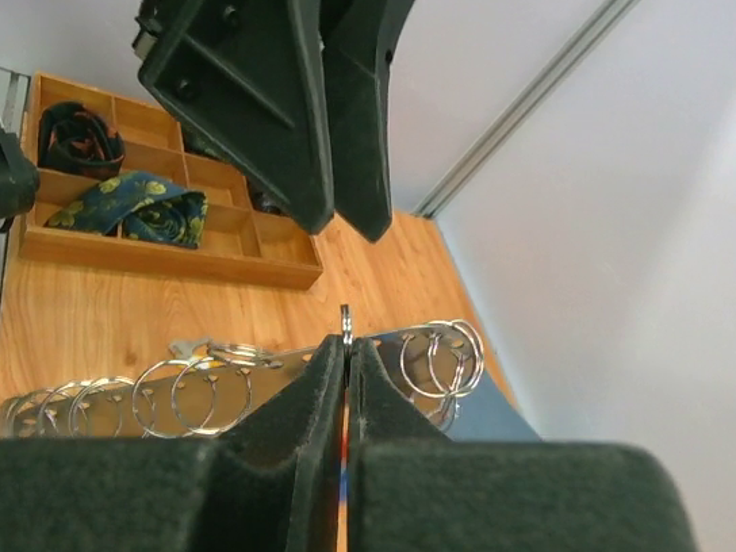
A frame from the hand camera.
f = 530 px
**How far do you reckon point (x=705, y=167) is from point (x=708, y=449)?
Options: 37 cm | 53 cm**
37 cm

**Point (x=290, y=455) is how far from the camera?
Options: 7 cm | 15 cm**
7 cm

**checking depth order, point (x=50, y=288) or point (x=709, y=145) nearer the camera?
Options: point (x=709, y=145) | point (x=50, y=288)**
point (x=50, y=288)

